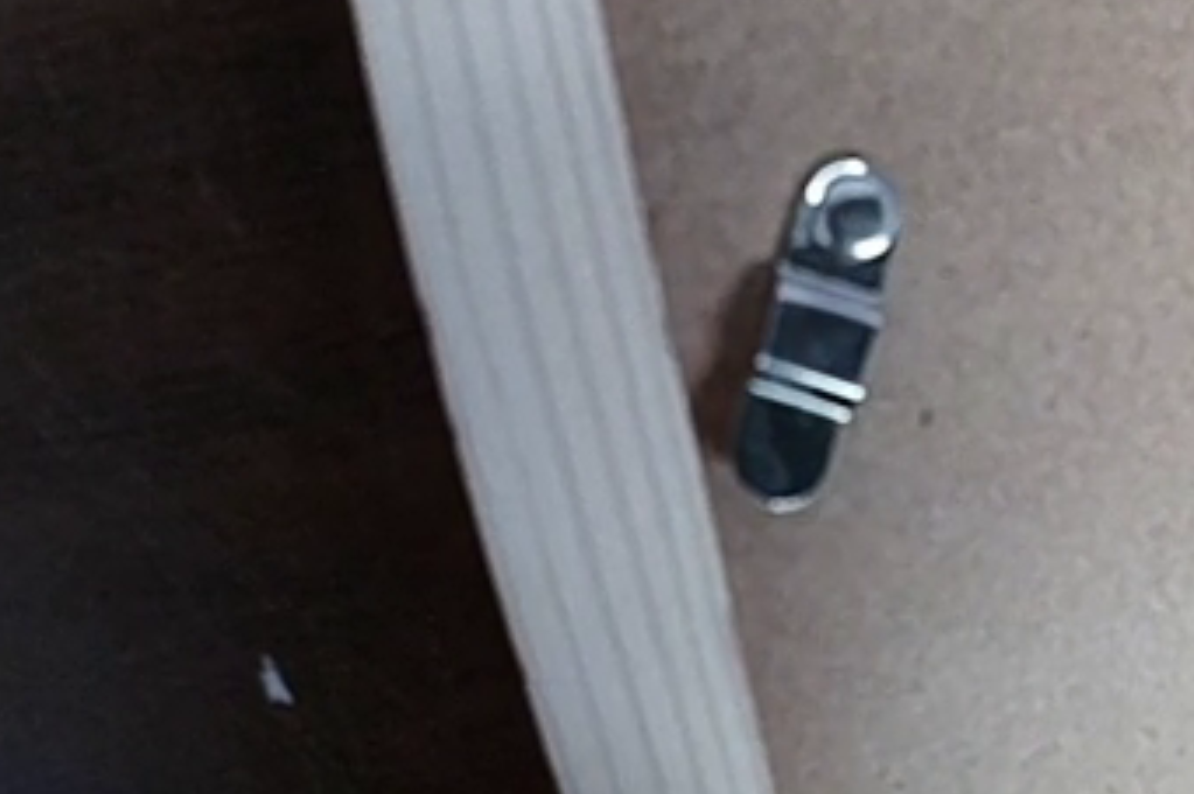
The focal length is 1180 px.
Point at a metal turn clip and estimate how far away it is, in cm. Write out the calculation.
Pixel: (821, 334)
Opposite edges: (776, 512), (861, 158)
Span in the image = sqrt((861 - 776)**2 + (512 - 158)**2) = 364 px
Actual span ~ 2.7 cm
Depth = focal length * actual span / span in the image = 1180 * 2.7 / 364 = 8.8 cm
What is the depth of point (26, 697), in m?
0.086
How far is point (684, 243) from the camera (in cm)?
8.3
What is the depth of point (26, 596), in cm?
8.4
